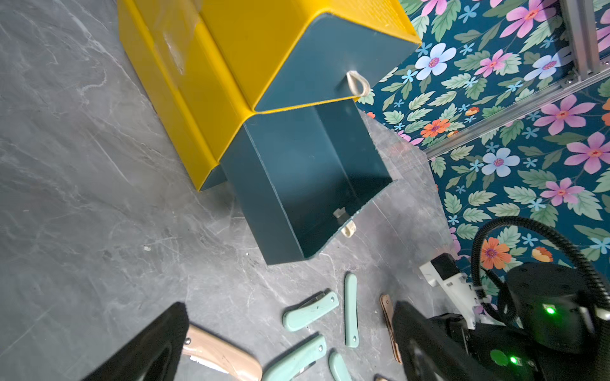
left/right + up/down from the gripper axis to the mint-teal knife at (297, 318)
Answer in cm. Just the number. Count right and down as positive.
[0.3, 17.0]
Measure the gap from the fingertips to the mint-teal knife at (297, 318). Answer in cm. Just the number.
20.4
